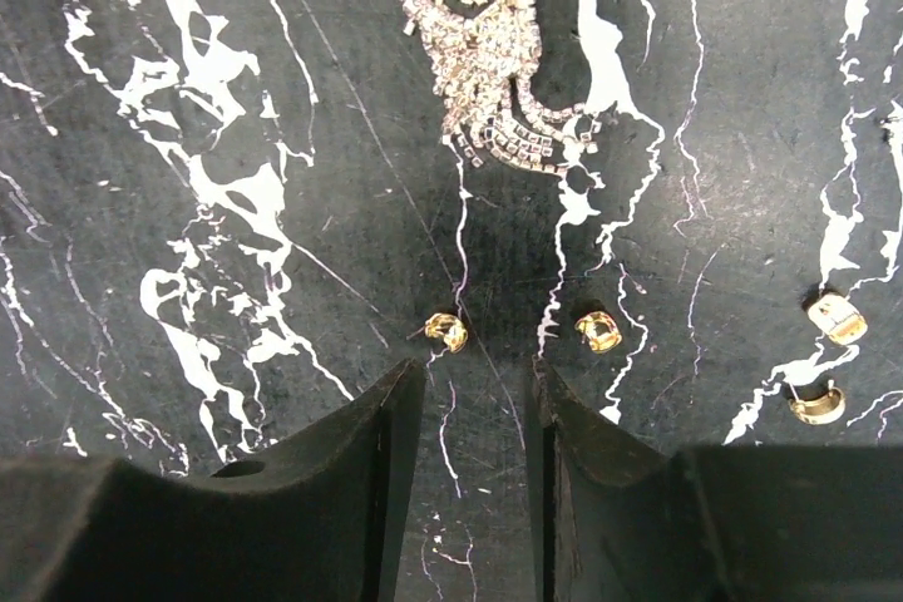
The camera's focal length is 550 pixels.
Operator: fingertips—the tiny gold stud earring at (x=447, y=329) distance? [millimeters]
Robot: 18
